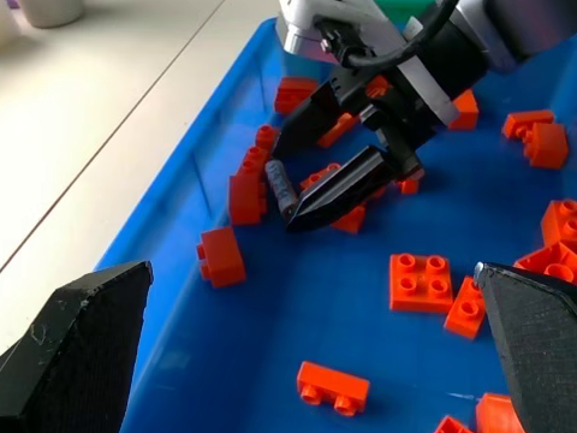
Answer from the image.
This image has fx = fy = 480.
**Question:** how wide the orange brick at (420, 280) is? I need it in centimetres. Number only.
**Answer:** 2.9

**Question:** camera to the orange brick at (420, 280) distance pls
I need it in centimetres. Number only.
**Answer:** 23.8

